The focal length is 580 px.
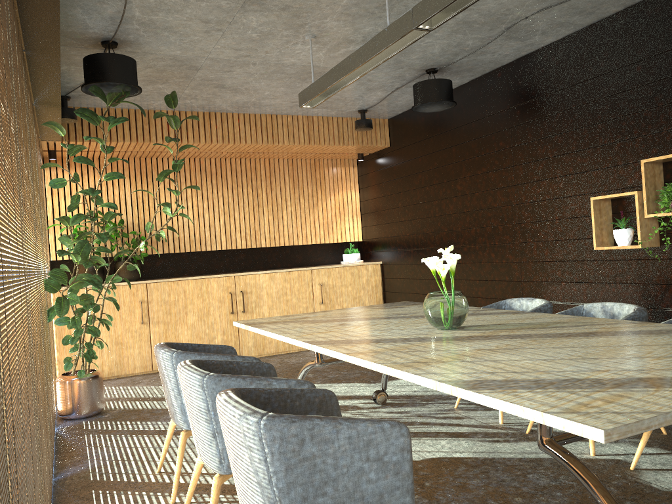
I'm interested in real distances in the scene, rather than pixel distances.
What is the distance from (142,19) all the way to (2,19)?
255 cm

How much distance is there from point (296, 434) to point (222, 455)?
0.99 metres

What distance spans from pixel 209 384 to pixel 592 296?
14.2 feet

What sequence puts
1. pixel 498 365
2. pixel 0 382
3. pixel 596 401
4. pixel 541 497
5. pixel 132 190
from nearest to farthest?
pixel 0 382 → pixel 596 401 → pixel 498 365 → pixel 541 497 → pixel 132 190

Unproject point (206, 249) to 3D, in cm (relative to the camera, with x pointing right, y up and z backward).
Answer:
(-200, 4, -898)

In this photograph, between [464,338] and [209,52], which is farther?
[209,52]

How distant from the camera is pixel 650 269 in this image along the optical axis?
519 cm

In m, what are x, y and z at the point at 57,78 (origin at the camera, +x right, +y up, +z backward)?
(-2.29, 1.43, -4.79)

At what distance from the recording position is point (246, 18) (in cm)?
489

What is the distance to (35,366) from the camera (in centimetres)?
300

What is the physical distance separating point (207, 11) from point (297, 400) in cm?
343

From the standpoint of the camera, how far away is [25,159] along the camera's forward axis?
3467 mm

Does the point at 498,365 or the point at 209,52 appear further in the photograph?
the point at 209,52

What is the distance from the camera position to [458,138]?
753cm

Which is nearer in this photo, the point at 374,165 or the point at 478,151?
the point at 478,151

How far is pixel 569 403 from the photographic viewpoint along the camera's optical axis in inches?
75.6

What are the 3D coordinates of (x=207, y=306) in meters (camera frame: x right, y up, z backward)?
(-1.84, -0.77, -8.32)

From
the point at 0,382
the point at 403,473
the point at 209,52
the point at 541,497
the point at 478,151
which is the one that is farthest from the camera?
the point at 478,151

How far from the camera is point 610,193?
5.51 metres

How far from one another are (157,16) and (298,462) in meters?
4.01

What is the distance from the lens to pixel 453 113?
7.59 meters

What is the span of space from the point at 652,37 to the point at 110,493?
558 cm

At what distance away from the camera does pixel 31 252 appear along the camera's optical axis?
3.29m
